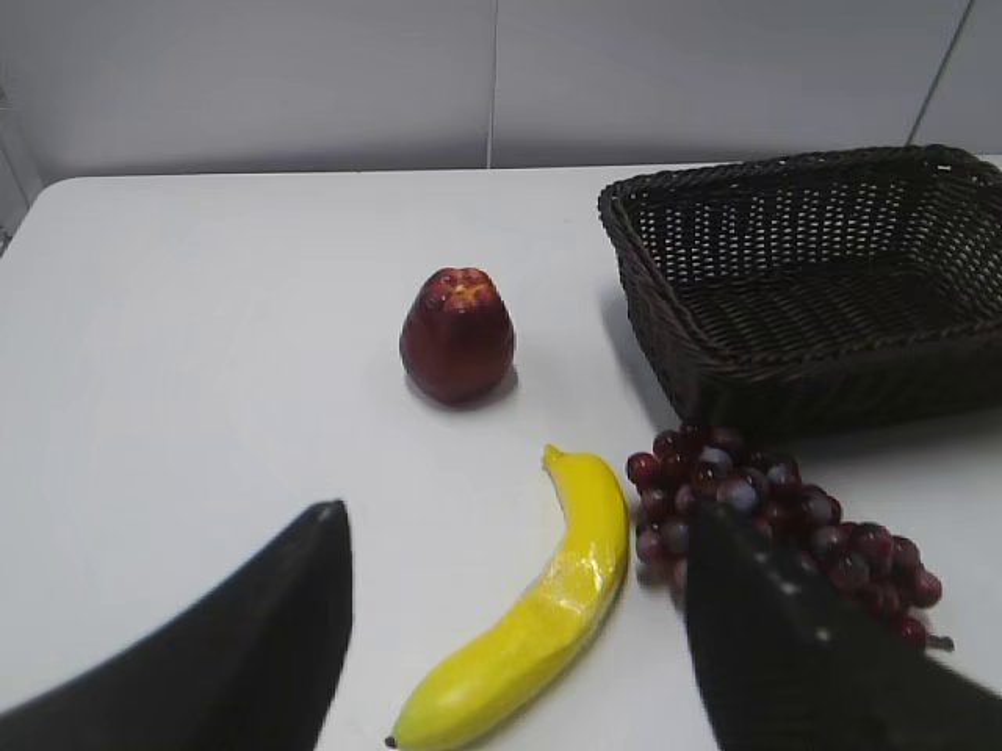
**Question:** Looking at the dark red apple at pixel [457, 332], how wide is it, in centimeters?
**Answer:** roughly 7.3 centimeters

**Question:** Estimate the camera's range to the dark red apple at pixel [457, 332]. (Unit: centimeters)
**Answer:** 45.8 centimeters.

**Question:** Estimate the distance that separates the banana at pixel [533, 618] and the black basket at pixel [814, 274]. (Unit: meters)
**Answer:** Somewhere around 0.355 meters.

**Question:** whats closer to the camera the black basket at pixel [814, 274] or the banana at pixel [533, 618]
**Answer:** That would be the banana.

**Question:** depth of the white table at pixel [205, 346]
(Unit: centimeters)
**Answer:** Somewhere near 52.9 centimeters.

